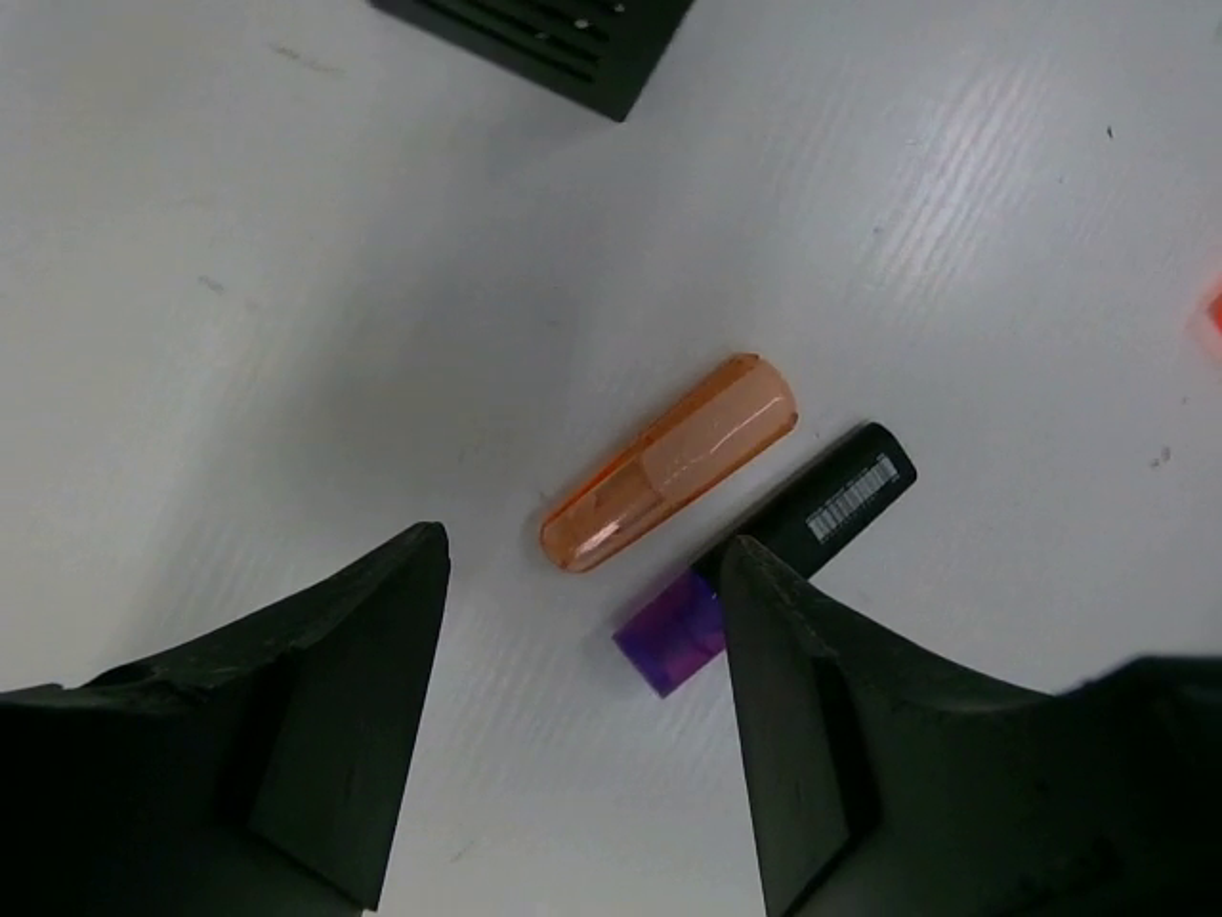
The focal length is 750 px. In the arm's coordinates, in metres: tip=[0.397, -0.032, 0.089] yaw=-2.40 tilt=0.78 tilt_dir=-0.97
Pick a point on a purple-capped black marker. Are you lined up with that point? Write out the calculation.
Purple-capped black marker: at (842, 491)
Spot straight below the gripper: (556, 493)
Offset right in the image ≈ 0.086 m
Offset up in the image ≈ 0.002 m
Image right, in the arm's axes = (cos(yaw), sin(yaw)) = (cos(-2.40), sin(-2.40)) = (-0.737, -0.675)
Image up, in the arm's axes = (-sin(yaw), cos(yaw)) = (0.675, -0.737)
Move = offset right × image right + offset up × image up = 0.086 × (-0.737, -0.675) + 0.002 × (0.675, -0.737) = (-0.062, -0.060) m
Target = tip + move = (0.397, -0.032) + (-0.062, -0.060) = (0.335, -0.092) m
Length of the move = √((-0.062)² + (-0.060)²) = 0.086 m
Lined up (within 0.02 m)? 0.086 ≥ 0.02, so no
